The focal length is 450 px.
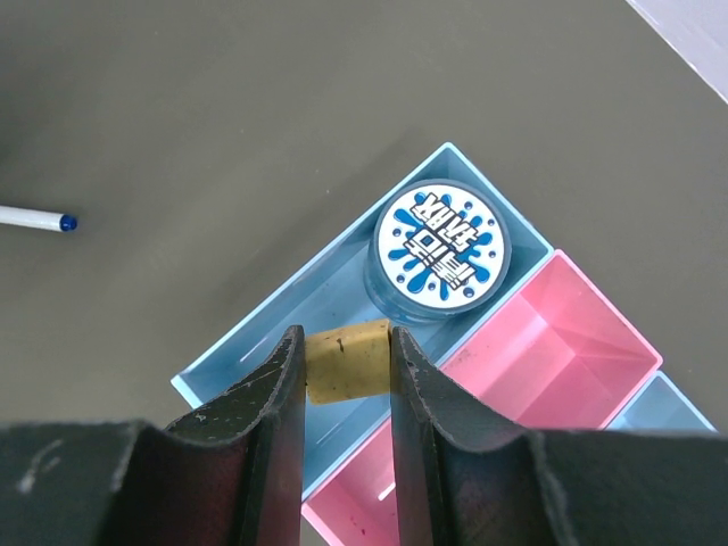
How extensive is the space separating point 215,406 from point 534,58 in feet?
1.043

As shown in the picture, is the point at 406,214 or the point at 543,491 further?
the point at 406,214

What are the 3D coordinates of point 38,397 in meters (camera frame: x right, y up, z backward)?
(-0.182, -0.067, -0.245)

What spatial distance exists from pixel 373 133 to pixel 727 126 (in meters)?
0.256

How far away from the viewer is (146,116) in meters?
0.272

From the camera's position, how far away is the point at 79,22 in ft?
0.901

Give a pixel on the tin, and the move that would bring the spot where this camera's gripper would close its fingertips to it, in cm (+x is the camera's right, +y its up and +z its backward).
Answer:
(441, 247), offset (3.9, 3.4, -5.6)

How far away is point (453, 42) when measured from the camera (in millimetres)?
300

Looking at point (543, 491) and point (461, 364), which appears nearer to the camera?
point (543, 491)

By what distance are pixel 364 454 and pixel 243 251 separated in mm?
139

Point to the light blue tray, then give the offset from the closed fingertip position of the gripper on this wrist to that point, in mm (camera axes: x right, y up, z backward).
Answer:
(324, 296), offset (-20, 9, -118)

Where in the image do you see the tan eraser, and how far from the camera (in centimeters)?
[347,364], 14.1 centimeters

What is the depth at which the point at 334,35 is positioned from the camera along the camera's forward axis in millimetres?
292

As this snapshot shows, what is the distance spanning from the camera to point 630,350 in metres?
0.224

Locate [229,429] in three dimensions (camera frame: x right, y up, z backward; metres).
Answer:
(-0.021, -0.024, -0.070)

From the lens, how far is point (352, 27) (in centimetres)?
29.4

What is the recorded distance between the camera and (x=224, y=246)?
0.267 m

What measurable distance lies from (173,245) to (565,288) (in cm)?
22.2

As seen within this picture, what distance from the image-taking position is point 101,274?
10.12 inches
